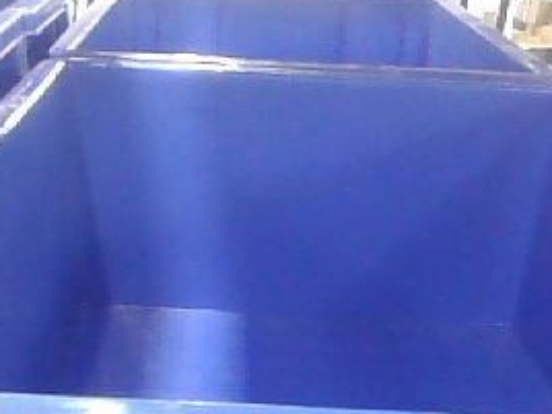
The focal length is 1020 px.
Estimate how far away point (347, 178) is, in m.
0.66
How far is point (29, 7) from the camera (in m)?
0.66
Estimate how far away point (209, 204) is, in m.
0.67
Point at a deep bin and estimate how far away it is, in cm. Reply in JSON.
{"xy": [445, 309], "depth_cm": 69.7}
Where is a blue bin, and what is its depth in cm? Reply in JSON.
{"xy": [143, 19], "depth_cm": 103.9}
